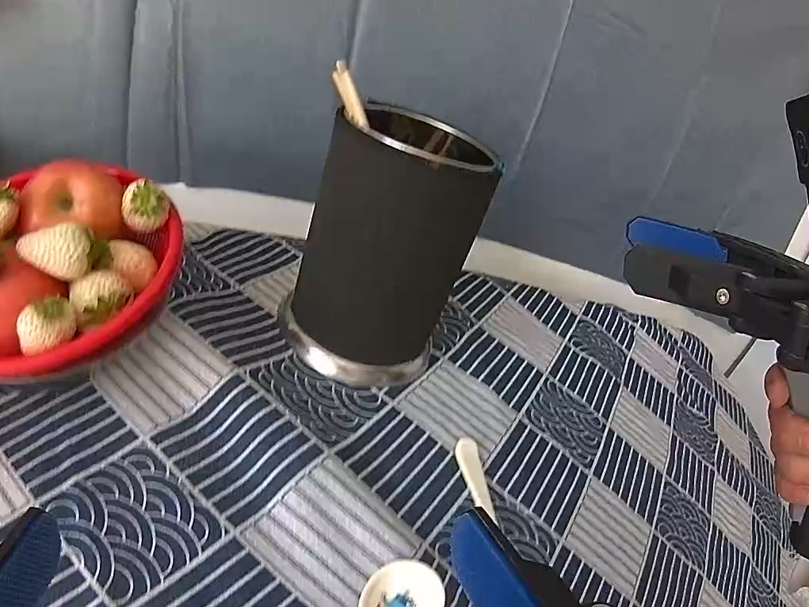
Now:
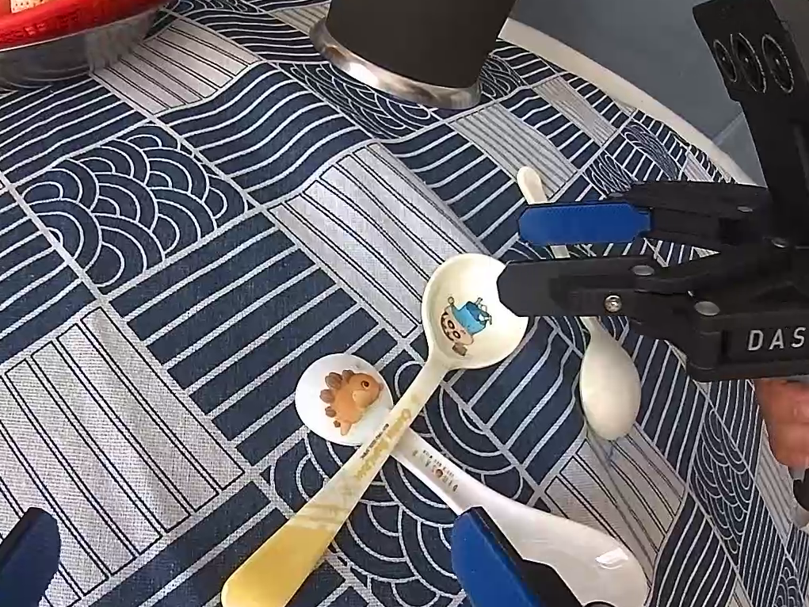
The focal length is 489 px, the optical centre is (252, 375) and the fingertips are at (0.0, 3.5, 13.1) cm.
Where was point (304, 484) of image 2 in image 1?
out of view
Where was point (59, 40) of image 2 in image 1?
[62, 372]
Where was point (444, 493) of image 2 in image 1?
out of view
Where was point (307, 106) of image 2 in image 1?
[272, 425]
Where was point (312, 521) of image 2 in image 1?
out of view
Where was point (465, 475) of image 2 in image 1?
out of view
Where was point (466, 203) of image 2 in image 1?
[404, 495]
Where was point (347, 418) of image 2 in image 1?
out of view
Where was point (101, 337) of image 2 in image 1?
out of view
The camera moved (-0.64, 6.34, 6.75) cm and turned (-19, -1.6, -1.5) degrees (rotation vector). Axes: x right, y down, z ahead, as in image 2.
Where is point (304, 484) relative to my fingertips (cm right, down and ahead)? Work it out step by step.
Match in image 1: out of view, so can't triangulate
Depth by eye: about 14.5 cm
Right of the camera = (x - centre x) * depth / focal length = (304 - 252) * 14.5 / 489 = 1.5 cm
Down from the camera = (y - centre y) * depth / focal length = (484 - 375) * 14.5 / 489 = 3.2 cm
Offset = (right, down, depth) - fingertips = (1.5, 3.2, 14.5) - (0.0, 3.5, 13.1) = (1.5, -0.3, 1.4) cm
Between the fingers? maybe
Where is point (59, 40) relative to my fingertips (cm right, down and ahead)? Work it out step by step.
Match in image 1: (62, 372)
Lens distortion: too large to triangulate
Depth by eye: about 16.1 cm
Right of the camera: about -8.3 cm
Down from the camera: about -14.4 cm
Offset = (right, down, depth) - fingertips = (-8.3, -14.4, 16.1) - (0.0, 3.5, 13.1) = (-8.3, -17.9, 3.0) cm
Between the fingers? no
